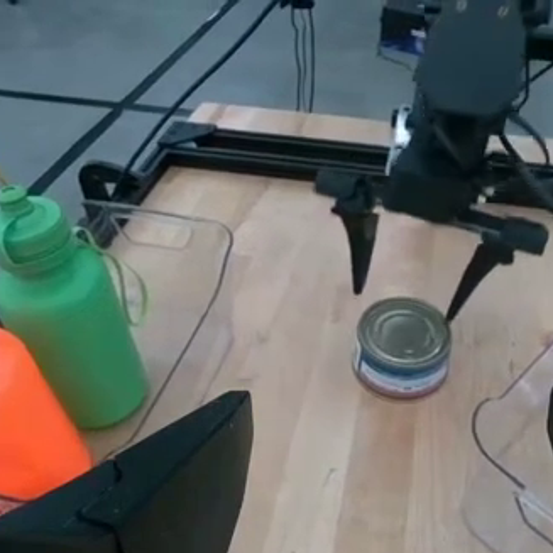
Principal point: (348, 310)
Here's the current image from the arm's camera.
Prompt: Please report the offset of the bottle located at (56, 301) from the fingertips as a signed x, y, z triple in centimeters along the camera axes x forward, y right, z up.
Response: (22.7, -19.0, 2.4)

